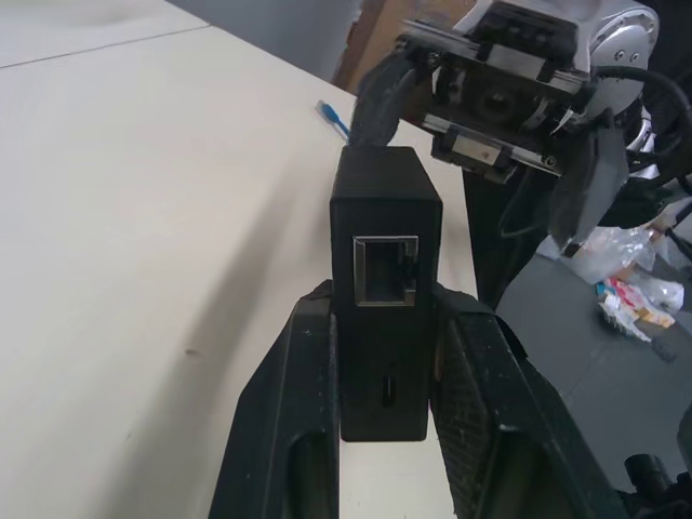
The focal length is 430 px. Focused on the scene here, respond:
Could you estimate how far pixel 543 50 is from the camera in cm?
14.8

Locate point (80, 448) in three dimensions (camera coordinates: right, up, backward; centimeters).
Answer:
(-9.4, -6.7, -15.0)

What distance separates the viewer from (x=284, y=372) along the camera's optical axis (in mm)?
65

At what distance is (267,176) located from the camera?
0.349 metres

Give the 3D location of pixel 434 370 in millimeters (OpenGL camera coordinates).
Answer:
(17, -21, -84)

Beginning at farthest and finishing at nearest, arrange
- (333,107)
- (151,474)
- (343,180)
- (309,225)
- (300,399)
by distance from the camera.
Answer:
(333,107)
(309,225)
(151,474)
(343,180)
(300,399)

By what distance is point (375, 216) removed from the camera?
0.255 ft

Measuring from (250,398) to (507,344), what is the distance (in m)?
0.042

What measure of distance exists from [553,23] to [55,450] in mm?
231

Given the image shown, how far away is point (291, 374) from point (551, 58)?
147 mm

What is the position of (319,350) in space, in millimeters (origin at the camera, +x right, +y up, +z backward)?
(-4, -14, -69)

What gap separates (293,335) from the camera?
73 millimetres

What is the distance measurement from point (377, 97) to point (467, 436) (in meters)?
0.136

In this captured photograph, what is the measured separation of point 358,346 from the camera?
0.084 metres

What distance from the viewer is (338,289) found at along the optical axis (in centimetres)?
8.2

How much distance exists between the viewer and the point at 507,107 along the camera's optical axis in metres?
0.167

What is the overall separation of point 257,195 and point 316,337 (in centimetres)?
26.5

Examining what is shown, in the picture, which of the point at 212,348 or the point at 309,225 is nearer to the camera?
the point at 212,348

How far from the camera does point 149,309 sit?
20.7 centimetres

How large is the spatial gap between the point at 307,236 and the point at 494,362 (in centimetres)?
25.4

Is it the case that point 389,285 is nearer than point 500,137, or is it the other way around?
point 389,285

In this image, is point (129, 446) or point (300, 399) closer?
point (300, 399)

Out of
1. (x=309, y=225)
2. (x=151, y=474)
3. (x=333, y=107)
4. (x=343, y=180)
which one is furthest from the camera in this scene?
(x=333, y=107)
